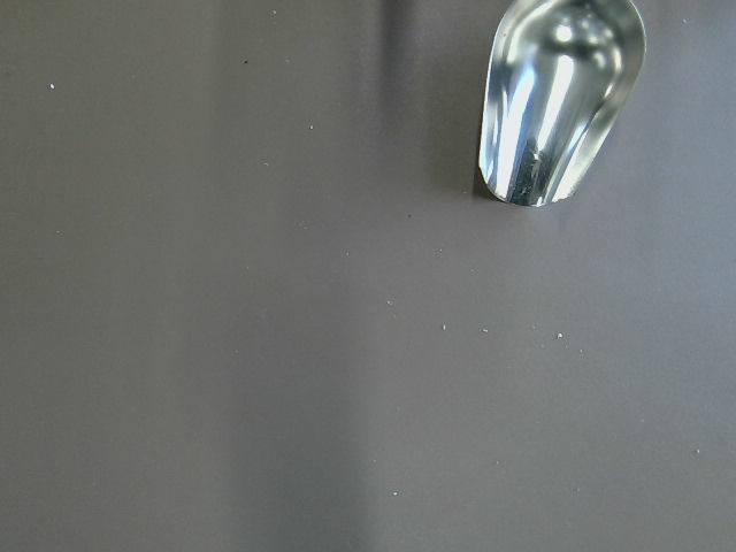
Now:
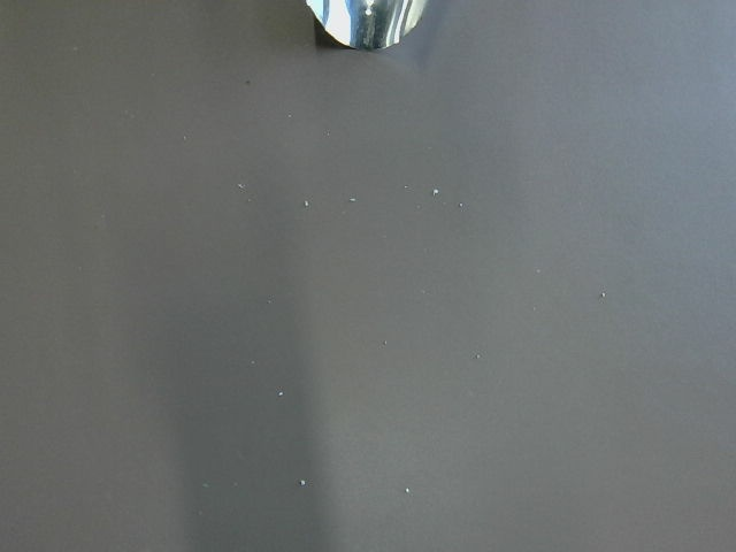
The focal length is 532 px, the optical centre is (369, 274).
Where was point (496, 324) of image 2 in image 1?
[598, 462]
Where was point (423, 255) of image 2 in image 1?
[541, 390]
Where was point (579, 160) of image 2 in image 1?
[689, 327]
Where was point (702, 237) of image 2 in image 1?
out of view
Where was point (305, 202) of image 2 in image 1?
[443, 326]
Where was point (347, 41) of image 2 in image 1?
[502, 197]
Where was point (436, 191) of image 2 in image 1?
[560, 335]
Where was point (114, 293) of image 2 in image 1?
[262, 379]
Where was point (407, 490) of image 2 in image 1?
out of view
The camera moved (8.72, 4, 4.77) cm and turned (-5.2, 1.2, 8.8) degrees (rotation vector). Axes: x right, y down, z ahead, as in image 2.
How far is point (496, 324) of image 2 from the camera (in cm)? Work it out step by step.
Match in image 1: (598, 462)
Lens distortion: small
With the camera's turn undone = (598, 462) rotated by (5.2, -1.2, -8.8) degrees = (601, 373)
Disparity in x = 601 - 496 = 105 px
Pixels from centre = 601 - 369 = 232 px
Depth = (focal length · move right - pixels from centre · move ahead) / disparity = (532 · 8.72 - 232 · 4.77) / 105 = (4639.04 - 1106.64) / 105 = 3532.4 / 105 = 33.6 cm
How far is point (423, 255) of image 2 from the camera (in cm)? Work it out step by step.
Match in image 1: (541, 390)
Lens distortion: small
With the camera's turn undone = (541, 390) rotated by (5.2, -1.2, -8.8) degrees = (538, 314)
Disparity in x = 538 - 423 = 115 px
Pixels from centre = 538 - 369 = 169 px
Depth = (focal length · move right - pixels from centre · move ahead) / disparity = (532 · 8.72 - 169 · 4.77) / 115 = (4639.04 - 806.13) / 115 = 3832.91 / 115 = 33.3 cm
